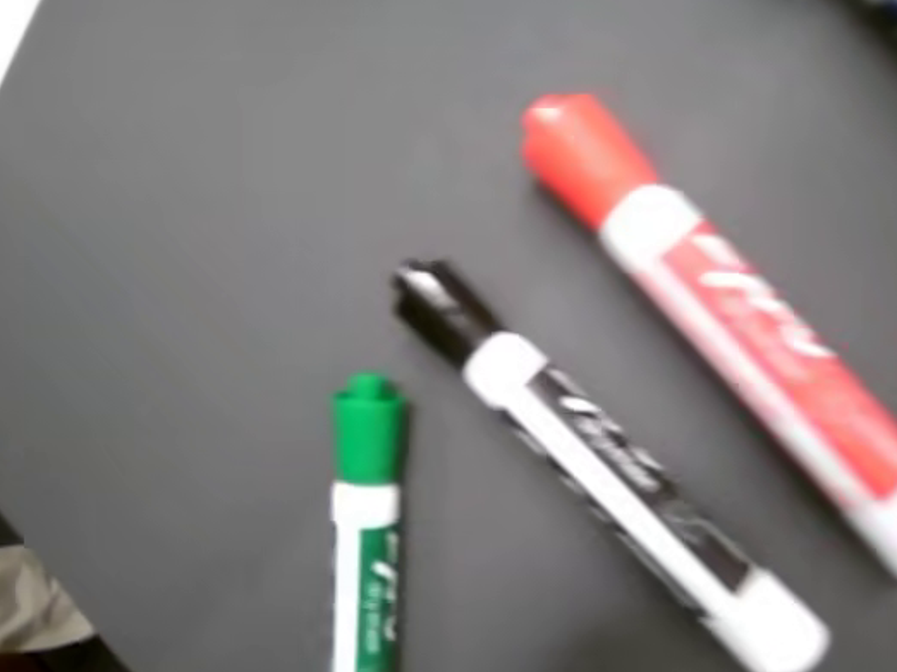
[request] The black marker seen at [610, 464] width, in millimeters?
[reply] roughly 18 mm
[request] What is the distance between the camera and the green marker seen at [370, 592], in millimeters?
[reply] roughly 171 mm
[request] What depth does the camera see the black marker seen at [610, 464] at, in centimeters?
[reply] roughly 14 cm
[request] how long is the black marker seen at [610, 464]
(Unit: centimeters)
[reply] roughly 13 cm
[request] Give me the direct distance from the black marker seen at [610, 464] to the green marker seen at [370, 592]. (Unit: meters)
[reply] roughly 0.08 m
